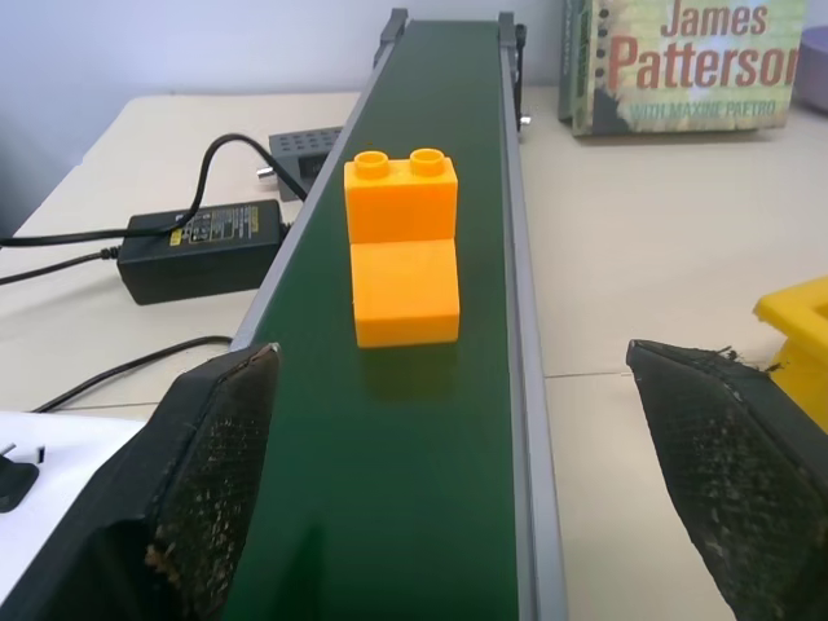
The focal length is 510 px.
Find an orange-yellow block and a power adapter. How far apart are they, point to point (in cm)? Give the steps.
Orange-yellow block: pixel (406, 294), depth ≈ 15.2 cm
Power adapter: pixel (223, 252), depth ≈ 28.4 cm
Offset across the image ≈ 10.8 cm
Depth offset = 28.4 − 15.2 = 13.2 cm
Distance = √(offset across the image² + depth offset²) = √(10.8² + 13.2²) = 17.1 cm
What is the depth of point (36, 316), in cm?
28.8
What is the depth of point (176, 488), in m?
0.059
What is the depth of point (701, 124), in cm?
41.6
